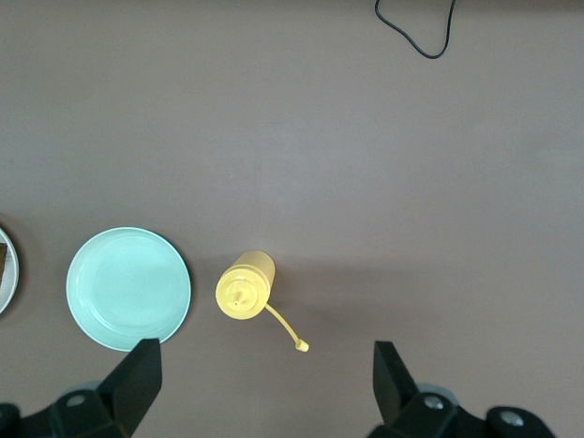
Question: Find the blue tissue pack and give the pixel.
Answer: I don't see the blue tissue pack anywhere in the frame.

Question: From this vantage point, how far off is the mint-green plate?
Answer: 58.8cm

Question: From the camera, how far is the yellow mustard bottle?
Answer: 42.2cm

